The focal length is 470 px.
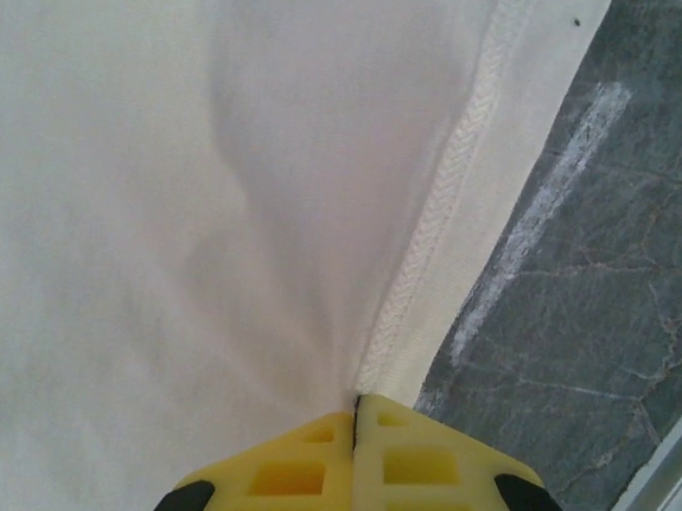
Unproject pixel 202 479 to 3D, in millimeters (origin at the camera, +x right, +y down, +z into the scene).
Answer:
(-19, 31, 66)

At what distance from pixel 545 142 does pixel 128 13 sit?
0.09 meters

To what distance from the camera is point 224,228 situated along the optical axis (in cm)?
10.5

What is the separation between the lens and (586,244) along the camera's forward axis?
0.10 m

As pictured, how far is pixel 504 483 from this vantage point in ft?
0.20

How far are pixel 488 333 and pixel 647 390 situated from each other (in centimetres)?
4.3

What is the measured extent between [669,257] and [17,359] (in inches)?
6.15

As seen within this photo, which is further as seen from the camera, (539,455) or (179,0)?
(539,455)

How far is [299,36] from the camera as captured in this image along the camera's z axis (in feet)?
0.32

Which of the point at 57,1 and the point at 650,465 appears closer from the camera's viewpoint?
the point at 57,1

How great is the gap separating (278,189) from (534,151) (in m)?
0.06

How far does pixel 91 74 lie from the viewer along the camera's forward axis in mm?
97

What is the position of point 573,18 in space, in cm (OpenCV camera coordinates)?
(4.8, -4.9, 9.5)

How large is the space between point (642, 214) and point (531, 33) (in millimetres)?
47

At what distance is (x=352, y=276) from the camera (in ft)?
0.35

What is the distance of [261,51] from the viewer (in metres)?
0.10

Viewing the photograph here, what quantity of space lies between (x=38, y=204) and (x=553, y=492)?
0.466 ft

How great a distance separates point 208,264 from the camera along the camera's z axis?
0.11 meters

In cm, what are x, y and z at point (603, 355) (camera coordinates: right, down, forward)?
(6.3, 2.4, 11.0)

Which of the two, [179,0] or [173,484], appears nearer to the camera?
[179,0]

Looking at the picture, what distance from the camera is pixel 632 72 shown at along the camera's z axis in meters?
0.10
